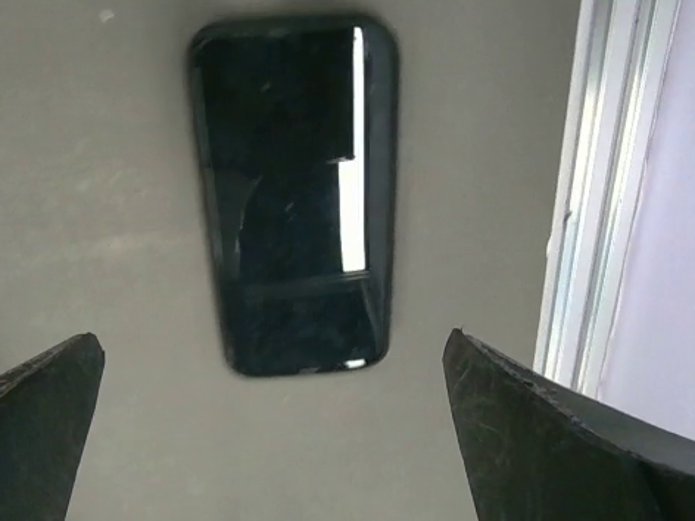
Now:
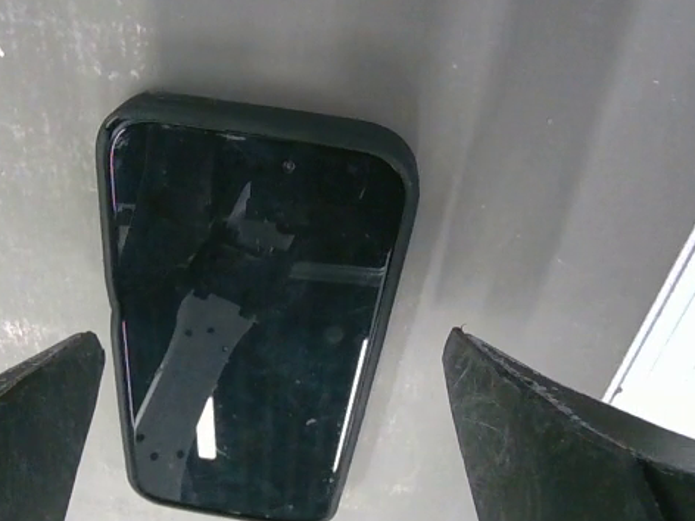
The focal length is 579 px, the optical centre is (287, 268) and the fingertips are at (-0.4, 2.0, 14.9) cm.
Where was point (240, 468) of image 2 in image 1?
[310, 323]
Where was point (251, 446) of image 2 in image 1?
[313, 306]
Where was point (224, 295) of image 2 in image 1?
[279, 165]
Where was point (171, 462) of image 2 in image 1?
[254, 331]
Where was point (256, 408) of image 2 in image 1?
[315, 259]
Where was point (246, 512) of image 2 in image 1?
[319, 367]
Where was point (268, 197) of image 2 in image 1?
[304, 75]
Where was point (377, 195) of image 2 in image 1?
[375, 56]
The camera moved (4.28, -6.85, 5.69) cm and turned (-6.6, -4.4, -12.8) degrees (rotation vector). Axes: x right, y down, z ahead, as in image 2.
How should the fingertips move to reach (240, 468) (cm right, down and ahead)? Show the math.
In image 1: (310, 323)
Lens distortion: small
Corrected for the turn = (310, 323) rotated by (6.6, 4.4, 12.8) degrees = (349, 265)
Disparity in y = 265 − 468 = -203 px
Pixels from centre = 265 − 268 = -3 px
Depth = (focal length × move down − pixels from centre × move ahead) ÷ disparity = (579 × (-6.85) − (-3) × 5.69) ÷ (-203) = (-3966.15 − (-17.07)) ÷ (-203) = -3949.08 ÷ (-203) = 19.5 cm
Right of the camera = (x − centre x) × depth ÷ focal length = (240 − 287) × 19.5 ÷ 579 = -1.6 cm
Down from the camera = (y − centre y) × depth ÷ focal length = (468 − 268) × 19.5 ÷ 579 = 6.7 cm
Offset = (right, down, depth) − fingertips = (-1.6, 6.7, 19.5) − (-0.4, 2.0, 14.9) = (-1.2, 4.7, 4.6) cm
Between the fingers? no
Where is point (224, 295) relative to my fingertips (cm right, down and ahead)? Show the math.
In image 1: (279, 165)
Lens distortion: small
Corrected for the turn = (279, 165) rotated by (6.6, 4.4, 12.8) degrees = (355, 100)
Disparity in y = 100 − 295 = -195 px
Pixels from centre = 100 − 268 = -168 px
Depth = (focal length × move down − pixels from centre × move ahead) ÷ disparity = (579 × (-6.85) − (-168) × 5.69) ÷ (-195) = (-3966.15 − (-955.92)) ÷ (-195) = -3010.23 ÷ (-195) = 15.4 cm
Right of the camera = (x − centre x) × depth ÷ focal length = (224 − 287) × 15.4 ÷ 579 = -1.7 cm
Down from the camera = (y − centre y) × depth ÷ focal length = (295 − 268) × 15.4 ÷ 579 = 0.7 cm
Offset = (right, down, depth) − fingertips = (-1.7, 0.7, 15.4) − (-0.4, 2.0, 14.9) = (-1.3, -1.3, 0.5) cm
Between the fingers? maybe
